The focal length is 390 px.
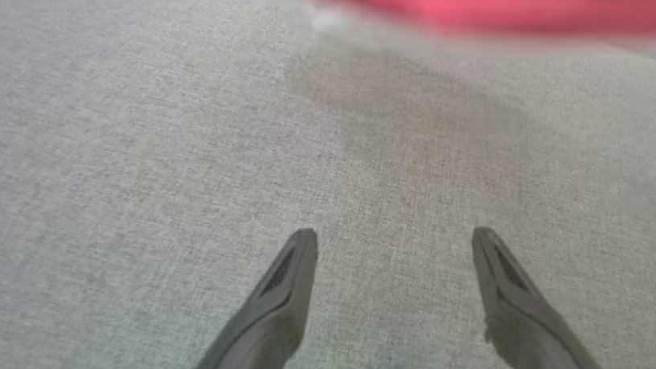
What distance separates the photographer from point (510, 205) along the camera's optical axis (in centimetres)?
17.0

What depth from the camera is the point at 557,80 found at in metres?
0.27

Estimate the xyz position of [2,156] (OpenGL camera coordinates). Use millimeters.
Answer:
(-120, 10, -162)

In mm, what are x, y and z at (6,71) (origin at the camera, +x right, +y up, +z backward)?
(-142, 50, -196)

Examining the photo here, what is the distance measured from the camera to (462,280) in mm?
144

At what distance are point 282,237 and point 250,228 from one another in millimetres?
13

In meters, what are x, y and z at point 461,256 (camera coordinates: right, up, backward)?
(0.054, -0.029, -0.150)

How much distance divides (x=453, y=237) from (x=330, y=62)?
130 mm

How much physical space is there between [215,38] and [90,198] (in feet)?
0.40

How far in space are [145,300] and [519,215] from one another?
0.15m

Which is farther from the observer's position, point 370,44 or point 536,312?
point 370,44

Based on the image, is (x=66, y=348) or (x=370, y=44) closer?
(x=66, y=348)

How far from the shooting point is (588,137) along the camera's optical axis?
21.6cm

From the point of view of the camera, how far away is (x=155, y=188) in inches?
6.28

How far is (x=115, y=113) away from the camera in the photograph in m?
0.18

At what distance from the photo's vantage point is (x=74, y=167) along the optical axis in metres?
0.16

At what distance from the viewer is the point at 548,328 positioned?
6.8 cm

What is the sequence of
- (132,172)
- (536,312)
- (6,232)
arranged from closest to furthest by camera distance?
(536,312) < (6,232) < (132,172)

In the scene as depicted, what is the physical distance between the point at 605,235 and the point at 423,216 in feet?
0.30

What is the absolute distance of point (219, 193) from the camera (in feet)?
0.53

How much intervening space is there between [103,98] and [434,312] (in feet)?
0.55

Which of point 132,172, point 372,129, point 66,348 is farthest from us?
point 372,129

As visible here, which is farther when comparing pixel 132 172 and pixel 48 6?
pixel 48 6
